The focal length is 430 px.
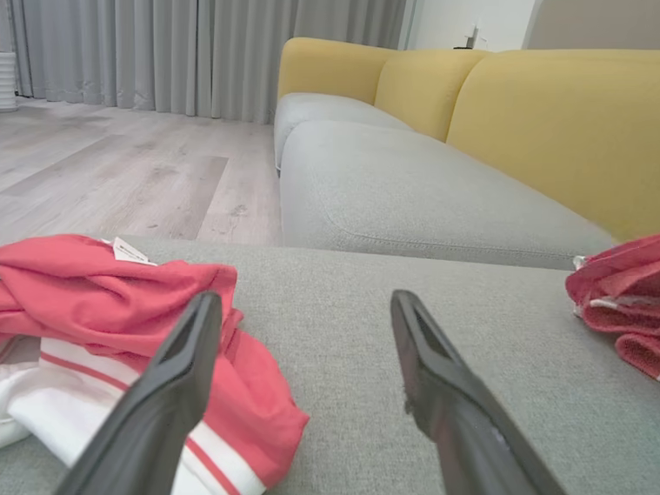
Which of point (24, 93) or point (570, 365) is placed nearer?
point (570, 365)

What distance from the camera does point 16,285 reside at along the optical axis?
21.2cm

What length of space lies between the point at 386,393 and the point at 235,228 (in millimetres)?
1242

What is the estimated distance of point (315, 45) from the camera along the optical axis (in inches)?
104.91

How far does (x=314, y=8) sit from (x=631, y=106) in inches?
117.99

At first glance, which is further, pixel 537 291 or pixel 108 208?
pixel 108 208

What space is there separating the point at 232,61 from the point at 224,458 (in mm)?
3633

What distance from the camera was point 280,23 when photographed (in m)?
3.33

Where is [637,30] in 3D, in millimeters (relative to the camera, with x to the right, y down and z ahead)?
(868, -613, 1245)

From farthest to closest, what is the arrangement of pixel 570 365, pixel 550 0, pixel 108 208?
pixel 550 0 > pixel 108 208 > pixel 570 365

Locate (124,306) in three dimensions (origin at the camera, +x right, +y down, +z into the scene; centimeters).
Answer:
(-10.8, 3.1, 21.6)

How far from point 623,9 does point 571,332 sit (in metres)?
1.41

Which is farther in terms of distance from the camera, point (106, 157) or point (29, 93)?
point (29, 93)

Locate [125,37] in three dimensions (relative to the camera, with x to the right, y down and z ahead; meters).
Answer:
(-1.542, -1.587, 3.188)

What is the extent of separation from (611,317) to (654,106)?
0.68 meters

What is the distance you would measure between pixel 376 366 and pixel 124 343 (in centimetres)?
15.1

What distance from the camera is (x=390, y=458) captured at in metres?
0.21

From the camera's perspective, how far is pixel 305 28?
3355mm

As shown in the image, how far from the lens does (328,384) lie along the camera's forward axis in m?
0.25

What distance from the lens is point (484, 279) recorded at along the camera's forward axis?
43.0 centimetres

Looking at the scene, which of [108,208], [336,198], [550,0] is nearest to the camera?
[336,198]

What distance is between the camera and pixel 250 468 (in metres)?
0.17

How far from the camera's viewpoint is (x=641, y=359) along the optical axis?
308 mm
